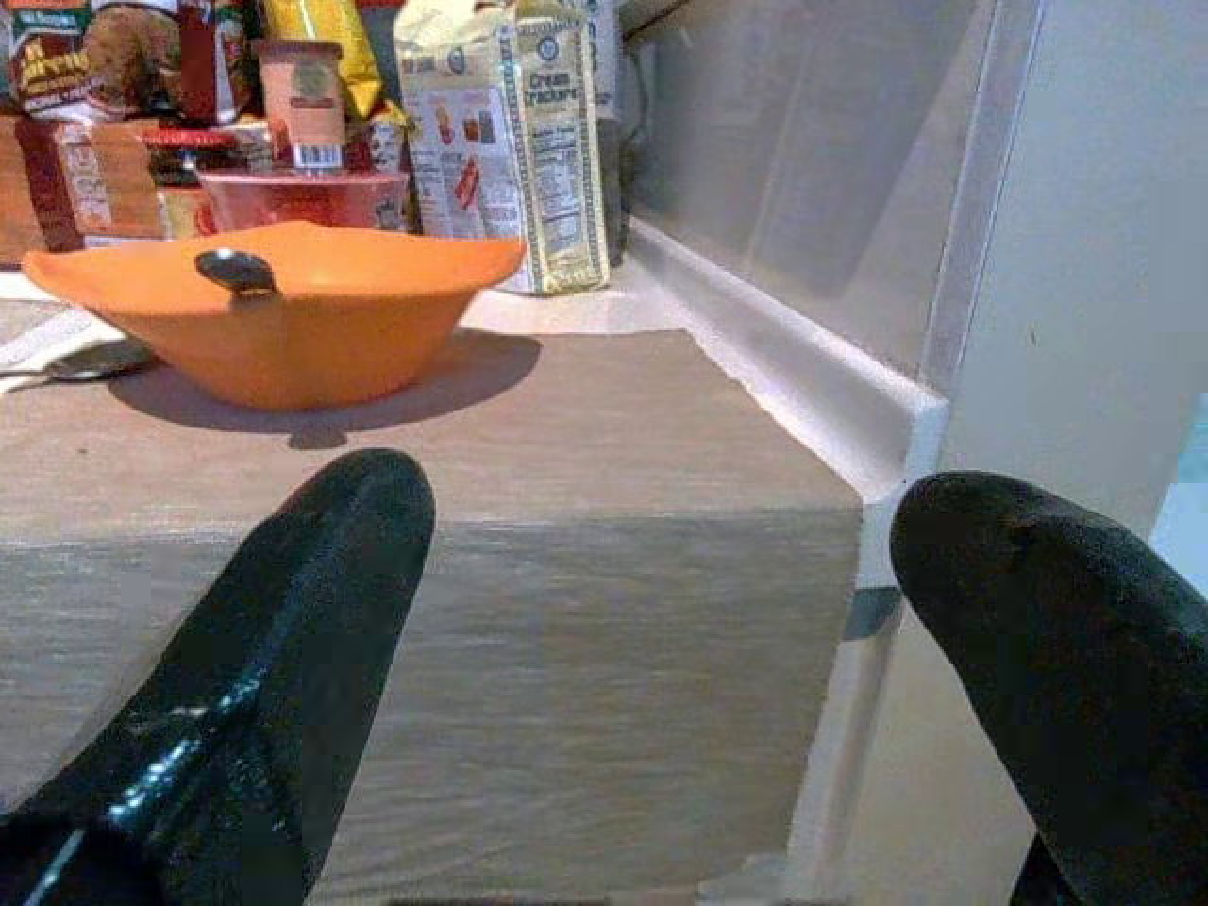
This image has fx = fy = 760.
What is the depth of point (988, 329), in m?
0.241
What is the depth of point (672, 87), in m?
0.593
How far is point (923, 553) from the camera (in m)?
0.096
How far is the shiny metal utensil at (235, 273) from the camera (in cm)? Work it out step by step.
Real size ≈ 2.0 cm
Edges: (204, 277), (271, 270)
Size in the image = sqrt((271 - 204)^2 + (277 - 270)^2) = 67 px
Depth = focal length * real size / size in the image = 760 * 2.0 / 67 = 22.7 cm
